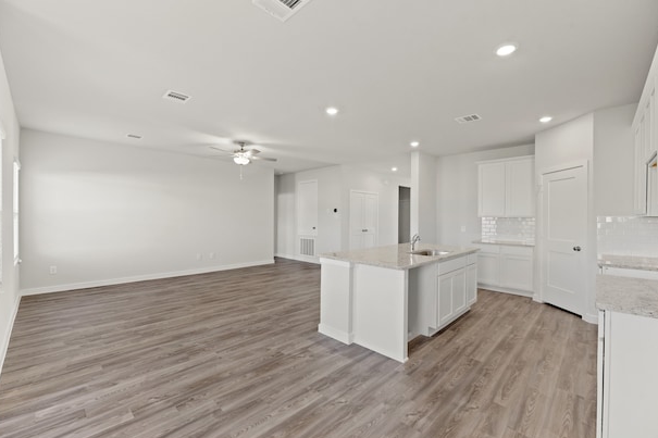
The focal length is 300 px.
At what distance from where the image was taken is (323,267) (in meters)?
3.46

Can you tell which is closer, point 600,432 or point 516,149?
point 600,432

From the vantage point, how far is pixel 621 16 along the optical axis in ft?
6.47

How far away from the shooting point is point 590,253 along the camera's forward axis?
151 inches

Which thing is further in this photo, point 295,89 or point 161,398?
point 295,89

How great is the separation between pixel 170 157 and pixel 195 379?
529 cm

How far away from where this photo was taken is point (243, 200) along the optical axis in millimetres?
7740

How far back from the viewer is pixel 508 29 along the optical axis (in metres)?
2.12

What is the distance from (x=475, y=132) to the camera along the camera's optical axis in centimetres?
464

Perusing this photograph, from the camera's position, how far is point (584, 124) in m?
3.88

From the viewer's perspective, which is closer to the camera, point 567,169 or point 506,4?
point 506,4

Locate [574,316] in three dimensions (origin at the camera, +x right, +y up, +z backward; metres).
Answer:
(3.33, -1.32, -4.00)

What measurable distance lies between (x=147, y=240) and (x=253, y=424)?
539cm

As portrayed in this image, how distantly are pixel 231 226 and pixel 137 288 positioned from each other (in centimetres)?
250

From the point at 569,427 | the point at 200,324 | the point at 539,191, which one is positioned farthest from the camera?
the point at 539,191

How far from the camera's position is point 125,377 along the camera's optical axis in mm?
2579

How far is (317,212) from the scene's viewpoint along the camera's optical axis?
335 inches

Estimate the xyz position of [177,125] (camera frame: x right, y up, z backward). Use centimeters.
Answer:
(-227, 141, -453)

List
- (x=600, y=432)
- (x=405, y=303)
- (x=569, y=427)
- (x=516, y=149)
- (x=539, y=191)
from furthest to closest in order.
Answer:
(x=516, y=149)
(x=539, y=191)
(x=405, y=303)
(x=569, y=427)
(x=600, y=432)

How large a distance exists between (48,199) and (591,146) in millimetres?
8250

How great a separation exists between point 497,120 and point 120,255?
22.7 ft

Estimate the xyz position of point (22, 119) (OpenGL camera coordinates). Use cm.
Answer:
(-439, 144, -436)

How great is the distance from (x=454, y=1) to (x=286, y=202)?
7918 mm
